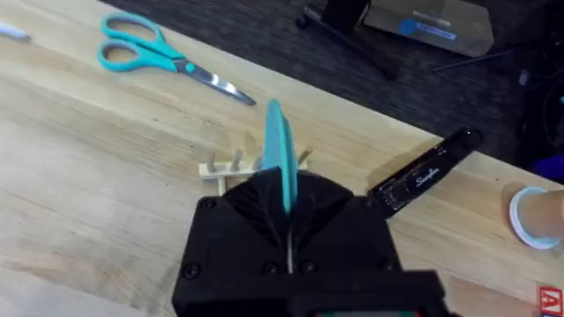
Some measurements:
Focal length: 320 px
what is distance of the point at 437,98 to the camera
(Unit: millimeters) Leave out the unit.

1567

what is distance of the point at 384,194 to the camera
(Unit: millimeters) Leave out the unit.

393

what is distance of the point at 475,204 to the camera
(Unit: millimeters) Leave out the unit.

435

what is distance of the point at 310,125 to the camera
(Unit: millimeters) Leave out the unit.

421

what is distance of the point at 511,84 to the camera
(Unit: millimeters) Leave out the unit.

1686

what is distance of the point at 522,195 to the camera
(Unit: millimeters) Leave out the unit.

433

